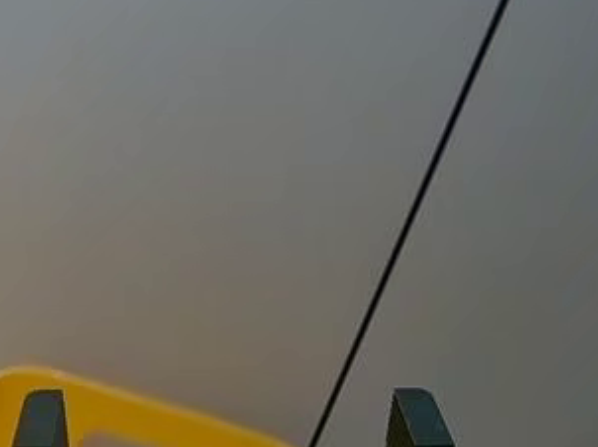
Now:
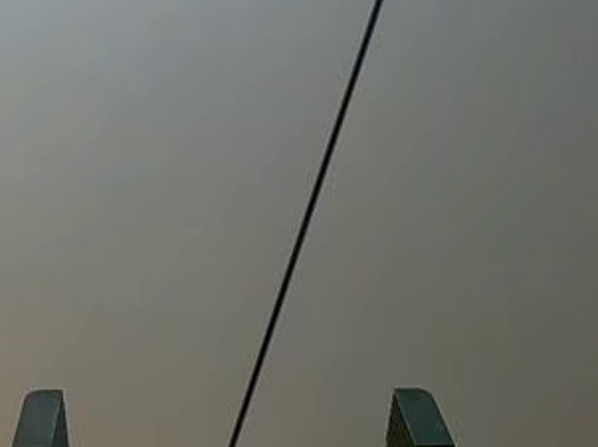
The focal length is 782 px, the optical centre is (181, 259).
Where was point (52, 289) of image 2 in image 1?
[191, 65]
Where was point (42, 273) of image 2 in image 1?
[179, 45]
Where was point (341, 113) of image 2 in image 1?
out of view
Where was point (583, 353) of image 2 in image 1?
out of view
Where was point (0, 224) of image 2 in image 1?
out of view
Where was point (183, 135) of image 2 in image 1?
out of view
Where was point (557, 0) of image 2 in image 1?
out of view
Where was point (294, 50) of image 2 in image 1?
out of view
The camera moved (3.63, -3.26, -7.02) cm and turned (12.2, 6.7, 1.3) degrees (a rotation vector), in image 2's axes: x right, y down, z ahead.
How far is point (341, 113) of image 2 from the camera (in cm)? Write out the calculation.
Match in image 1: out of view, so can't triangulate
Depth by eye ≈ 47.7 cm
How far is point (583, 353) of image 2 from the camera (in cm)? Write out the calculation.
Match in image 1: out of view, so can't triangulate
Depth by eye ≈ 49.8 cm
